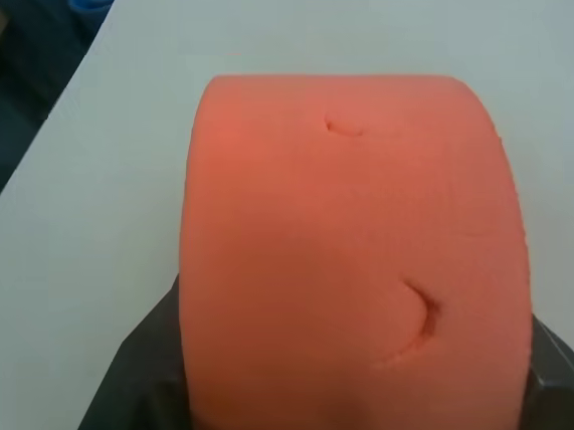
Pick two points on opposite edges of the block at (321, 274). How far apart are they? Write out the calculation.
Actual size ≈ 5.3 cm
Edge pixels: (180, 274), (529, 274)
Size in the image = 529 - 180 = 349 px
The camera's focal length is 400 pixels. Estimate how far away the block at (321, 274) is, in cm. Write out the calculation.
Distance = focal length * actual size / size in the image = 400 * 5.3 / 349 = 6.1 cm
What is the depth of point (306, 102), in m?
0.07
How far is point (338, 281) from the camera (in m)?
0.06
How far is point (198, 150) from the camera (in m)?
0.07
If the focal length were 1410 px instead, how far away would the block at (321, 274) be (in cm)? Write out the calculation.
Distance = focal length * actual size / size in the image = 1410 * 5.3 / 349 = 21.4 cm
